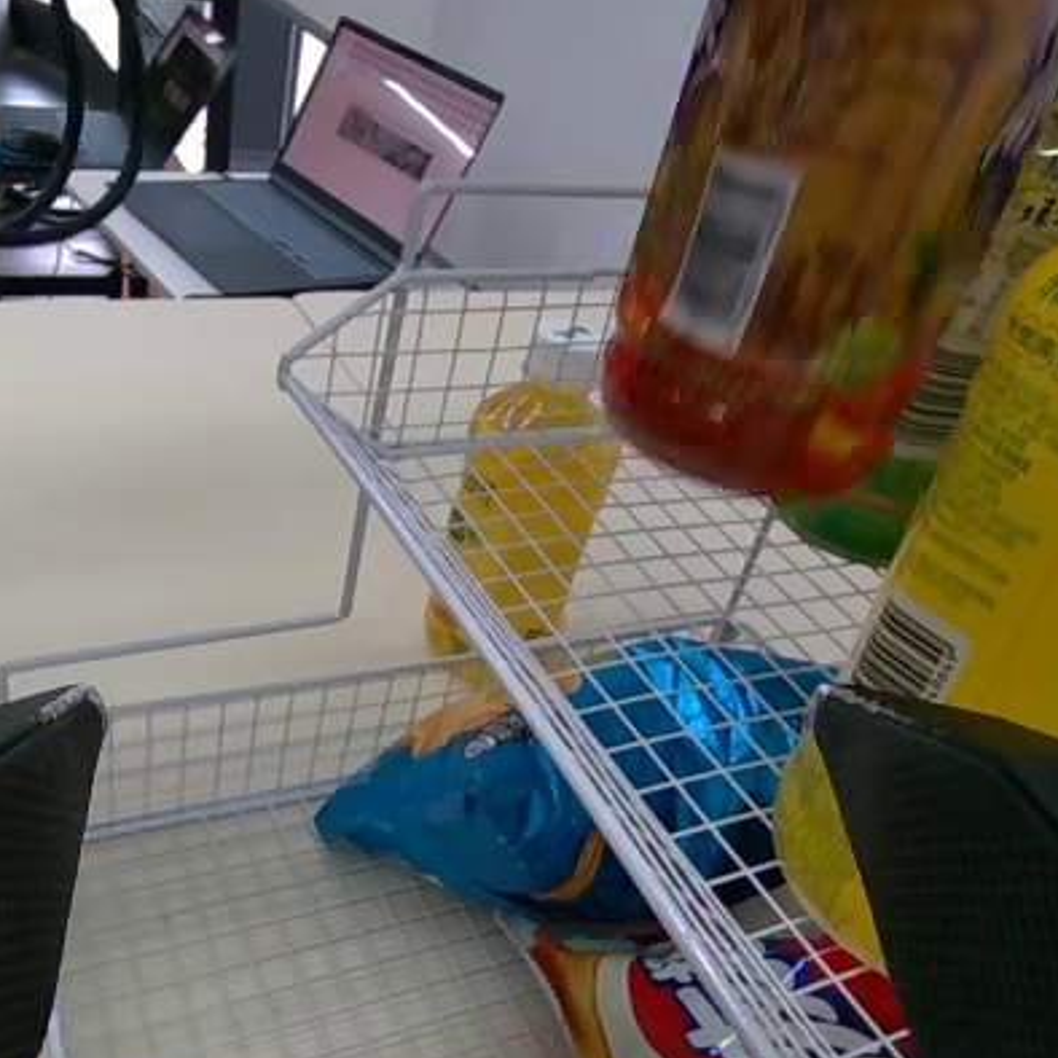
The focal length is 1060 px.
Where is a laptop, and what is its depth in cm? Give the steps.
Position in the image: (388, 122)
Endpoints: (205, 275), (456, 73)
Span in the image = √((456 − 205)² + (275 − 73)²) = 322 px
Physical span ≈ 34.8 cm
Depth = focal length × physical span / span in the image = 1060 × 34.8 / 322 = 114.6 cm
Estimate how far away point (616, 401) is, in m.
0.229
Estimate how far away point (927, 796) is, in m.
0.084
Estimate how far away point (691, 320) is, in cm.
20.8
